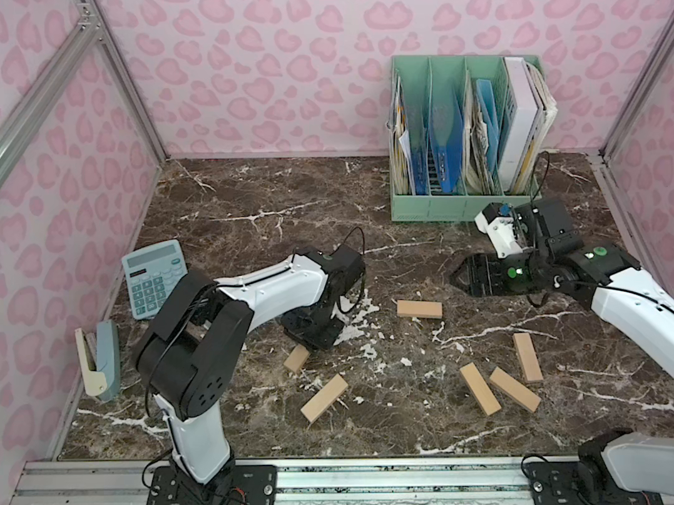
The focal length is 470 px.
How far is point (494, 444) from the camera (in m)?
0.797
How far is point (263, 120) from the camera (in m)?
1.191
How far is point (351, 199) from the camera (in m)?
1.147
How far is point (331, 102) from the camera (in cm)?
115.3
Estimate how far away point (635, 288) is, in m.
0.531
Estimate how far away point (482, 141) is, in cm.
97.4
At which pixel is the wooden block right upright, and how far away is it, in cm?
(528, 357), 88.4 cm
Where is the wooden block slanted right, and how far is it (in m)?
(504, 381), 0.852 m
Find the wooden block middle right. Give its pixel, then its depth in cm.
(476, 381), 85.3 cm
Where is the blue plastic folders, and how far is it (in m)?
(440, 161), 1.185 m
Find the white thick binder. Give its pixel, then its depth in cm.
(518, 164), 106.3 cm
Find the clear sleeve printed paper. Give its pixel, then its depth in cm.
(404, 72), 106.6 cm
